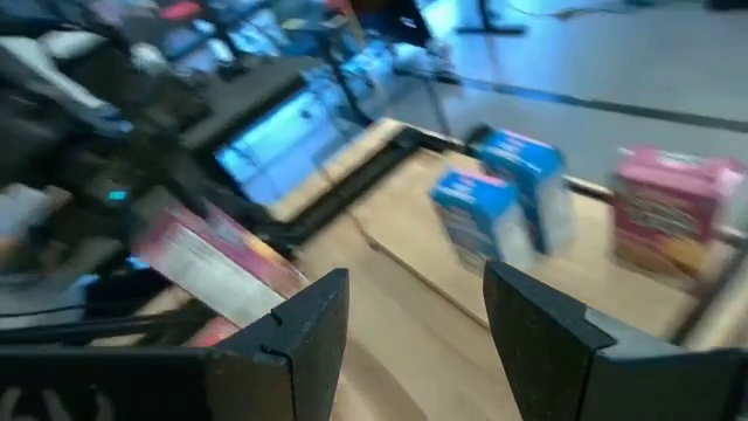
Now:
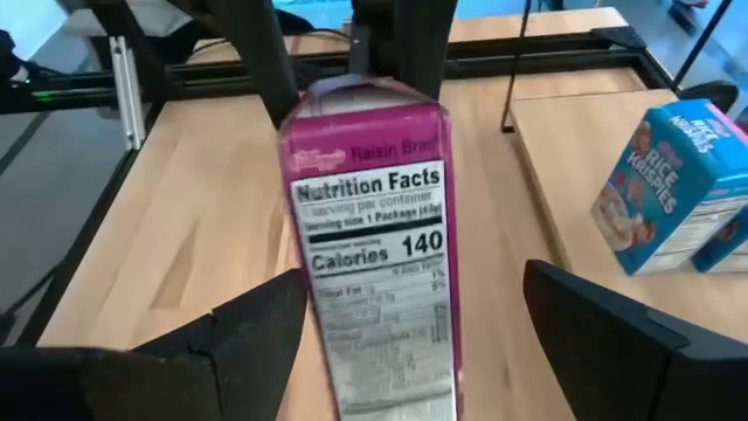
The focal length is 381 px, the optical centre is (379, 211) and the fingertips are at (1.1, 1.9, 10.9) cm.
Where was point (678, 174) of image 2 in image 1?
[474, 220]
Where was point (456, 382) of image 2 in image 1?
out of view
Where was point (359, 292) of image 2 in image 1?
out of view
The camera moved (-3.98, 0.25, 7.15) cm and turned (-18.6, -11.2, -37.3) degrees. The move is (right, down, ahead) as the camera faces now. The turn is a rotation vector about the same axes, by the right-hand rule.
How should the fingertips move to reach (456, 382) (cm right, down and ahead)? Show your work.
Same point in image 1: out of view, so can't triangulate
Depth ≈ 11.6 cm
Right of the camera = (x - centre x) * depth / focal length = (456 - 379) * 11.6 / 381 = 2.3 cm
Down from the camera = (y - centre y) * depth / focal length = (382 - 211) * 11.6 / 381 = 5.2 cm
From the fingertips = (right, down, depth) - fingertips = (2.3, 5.2, 11.6) - (1.1, 1.9, 10.9) = (1.2, 3.3, 0.7) cm
Would closing now pinch that exact spot? no
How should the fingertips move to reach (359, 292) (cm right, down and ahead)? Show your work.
Same point in image 1: out of view, so can't triangulate
Depth ≈ 10.1 cm
Right of the camera = (x - centre x) * depth / focal length = (359 - 379) * 10.1 / 381 = -0.5 cm
Down from the camera = (y - centre y) * depth / focal length = (292 - 211) * 10.1 / 381 = 2.1 cm
From the fingertips = (right, down, depth) - fingertips = (-0.5, 2.1, 10.1) - (1.1, 1.9, 10.9) = (-1.6, 0.2, -0.8) cm
Would closing now pinch that exact spot? yes
